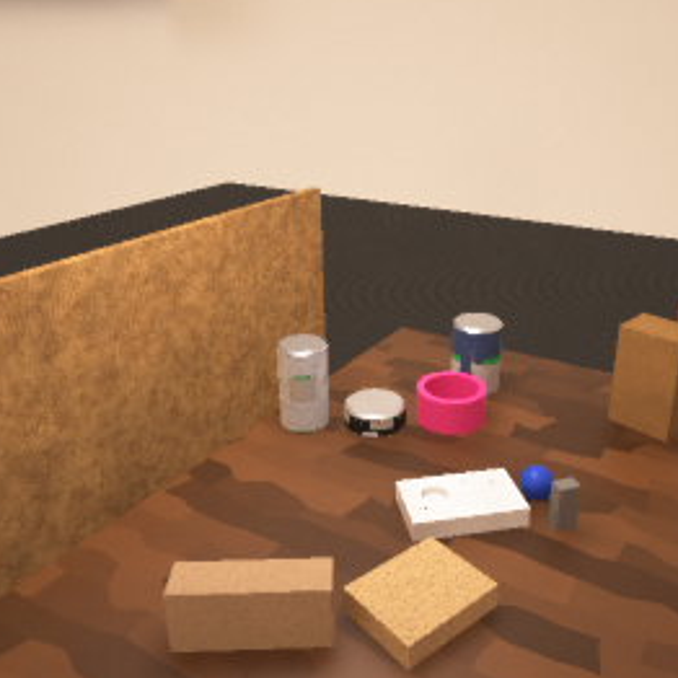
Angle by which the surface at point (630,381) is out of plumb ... 0°
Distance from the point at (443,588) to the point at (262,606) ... 0.167 m
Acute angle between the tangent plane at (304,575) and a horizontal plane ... 0°
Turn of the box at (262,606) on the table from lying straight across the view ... 0°
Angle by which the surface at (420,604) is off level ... 0°
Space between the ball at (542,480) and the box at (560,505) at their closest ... 0.026 m
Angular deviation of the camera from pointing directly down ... 67°
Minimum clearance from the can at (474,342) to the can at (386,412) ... 0.108 m
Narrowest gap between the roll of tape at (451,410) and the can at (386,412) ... 0.018 m
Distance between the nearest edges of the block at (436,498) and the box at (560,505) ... 0.022 m
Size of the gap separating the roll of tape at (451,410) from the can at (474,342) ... 0.017 m
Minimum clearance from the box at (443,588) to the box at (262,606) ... 0.008 m
